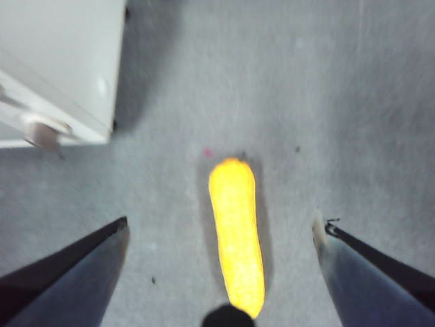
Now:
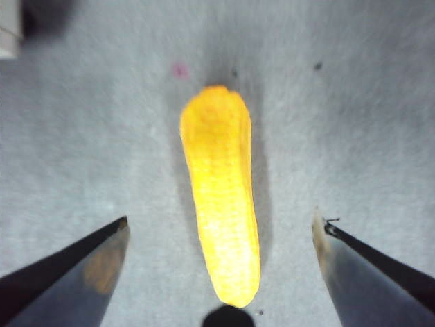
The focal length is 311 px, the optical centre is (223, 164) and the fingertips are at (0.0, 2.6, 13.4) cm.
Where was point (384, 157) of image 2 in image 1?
[347, 207]
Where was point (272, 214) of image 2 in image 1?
[272, 250]
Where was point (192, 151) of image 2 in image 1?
[217, 197]
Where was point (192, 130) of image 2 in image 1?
[217, 184]
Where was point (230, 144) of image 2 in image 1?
[242, 191]
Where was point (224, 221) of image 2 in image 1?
[238, 245]
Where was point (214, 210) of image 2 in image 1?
[231, 237]
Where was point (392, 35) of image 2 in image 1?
[343, 130]
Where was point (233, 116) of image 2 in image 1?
[243, 174]
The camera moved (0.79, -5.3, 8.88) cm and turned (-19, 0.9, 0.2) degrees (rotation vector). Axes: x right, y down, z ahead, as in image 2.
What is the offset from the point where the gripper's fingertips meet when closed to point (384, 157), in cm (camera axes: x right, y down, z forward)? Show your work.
Match in image 1: (347, 207)
Lens distortion: small
Corrected for the turn = (347, 207) rotated by (19, -0.9, -0.2) degrees = (342, 102)
Disparity in y = 102 - 157 = -55 px
Pixels from centre = 102 - 164 = -62 px
Depth = (focal length · move down - pixels from centre · move ahead) / disparity = (311 · (-5.3) - (-62) · 8.88) / (-55) = (-1648.3 - (-550.56)) / (-55) = -1097.74 / (-55) = 20.0 cm
Right of the camera ≈ 10.2 cm
Down from the camera ≈ -0.5 cm
From the fingertips = (right, down, depth) - fingertips = (10.2, -0.5, 20.0) - (0.0, 2.6, 13.4) = (10.2, -3.1, 6.6) cm
Is that point where the fingertips would close? no
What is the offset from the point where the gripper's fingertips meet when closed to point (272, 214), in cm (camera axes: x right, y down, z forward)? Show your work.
Match in image 1: (272, 250)
Lens distortion: small
Corrected for the turn = (272, 250) rotated by (19, -0.9, -0.2) degrees = (265, 145)
Disparity in y = 145 - 214 = -69 px
Pixels from centre = 145 - 164 = -19 px
Depth = (focal length · move down - pixels from centre · move ahead) / disparity = (311 · (-5.3) - (-19) · 8.88) / (-69) = (-1648.3 - (-168.72)) / (-69) = -1479.58 / (-69) = 21.4 cm
Right of the camera = (x - centre x) · depth / focal length = (272 - 223) · 21.4 / 311 = 3.4 cm
Down from the camera = (y - centre y) · depth / focal length = (214 - 164) · 21.4 / 311 = 3.4 cm
From the fingertips = (right, down, depth) - fingertips = (3.4, 3.4, 21.4) - (0.0, 2.6, 13.4) = (3.4, 0.8, 8.0) cm
Is that point where the fingertips would close? no
